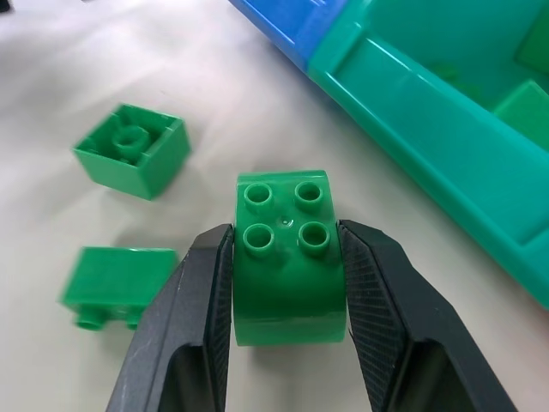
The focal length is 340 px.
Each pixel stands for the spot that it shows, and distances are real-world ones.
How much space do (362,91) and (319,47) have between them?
0.030 metres

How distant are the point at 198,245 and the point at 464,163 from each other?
0.262ft

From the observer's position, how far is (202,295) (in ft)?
0.214

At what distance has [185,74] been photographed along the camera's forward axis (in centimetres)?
19.1

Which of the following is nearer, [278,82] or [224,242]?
[224,242]

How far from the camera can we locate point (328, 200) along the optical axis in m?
0.105

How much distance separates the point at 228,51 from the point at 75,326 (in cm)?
16.8

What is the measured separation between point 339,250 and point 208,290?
0.042 m

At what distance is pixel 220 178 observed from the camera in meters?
0.148

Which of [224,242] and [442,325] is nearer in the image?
[442,325]

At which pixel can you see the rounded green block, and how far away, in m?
[286,257], 0.093 m

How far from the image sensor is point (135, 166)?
4.86 inches

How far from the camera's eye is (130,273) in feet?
0.338

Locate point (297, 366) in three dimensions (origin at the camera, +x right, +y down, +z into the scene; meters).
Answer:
(0.008, 0.049, 0.103)

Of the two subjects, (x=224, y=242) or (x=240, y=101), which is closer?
(x=224, y=242)

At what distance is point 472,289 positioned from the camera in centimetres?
11.2

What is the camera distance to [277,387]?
99mm

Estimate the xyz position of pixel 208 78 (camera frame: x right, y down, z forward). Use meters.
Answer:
(-0.034, -0.071, 0.188)
